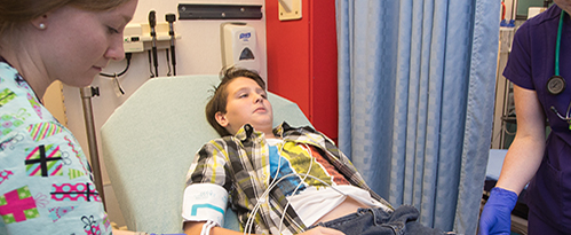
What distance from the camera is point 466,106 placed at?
170cm

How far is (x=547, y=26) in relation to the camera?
1.15 metres

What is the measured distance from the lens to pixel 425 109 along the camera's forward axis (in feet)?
5.90

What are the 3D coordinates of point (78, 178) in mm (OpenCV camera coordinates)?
(-298, 88, 627)

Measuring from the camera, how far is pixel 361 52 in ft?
6.75

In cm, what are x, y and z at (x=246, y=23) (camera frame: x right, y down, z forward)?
(-24, -60, 267)

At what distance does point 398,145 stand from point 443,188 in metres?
0.29

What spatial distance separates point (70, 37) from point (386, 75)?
5.19 feet

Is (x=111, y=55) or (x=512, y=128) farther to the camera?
(x=512, y=128)

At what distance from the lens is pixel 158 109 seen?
1714mm

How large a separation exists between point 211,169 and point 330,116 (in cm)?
115

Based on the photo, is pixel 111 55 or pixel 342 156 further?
pixel 342 156

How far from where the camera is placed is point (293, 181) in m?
1.39

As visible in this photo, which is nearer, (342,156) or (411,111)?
(342,156)

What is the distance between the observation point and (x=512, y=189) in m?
1.23

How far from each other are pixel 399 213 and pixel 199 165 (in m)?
0.65

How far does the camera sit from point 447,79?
1.67 m

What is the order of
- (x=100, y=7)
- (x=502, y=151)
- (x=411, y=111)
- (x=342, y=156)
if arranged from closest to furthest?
(x=100, y=7) → (x=342, y=156) → (x=411, y=111) → (x=502, y=151)

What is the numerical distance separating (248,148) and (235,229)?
28 cm

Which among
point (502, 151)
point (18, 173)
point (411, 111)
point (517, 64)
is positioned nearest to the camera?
point (18, 173)

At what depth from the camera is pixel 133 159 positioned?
154 cm

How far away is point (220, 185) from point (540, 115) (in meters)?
1.01

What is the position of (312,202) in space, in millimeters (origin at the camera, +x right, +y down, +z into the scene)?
(89, 264, 1303)
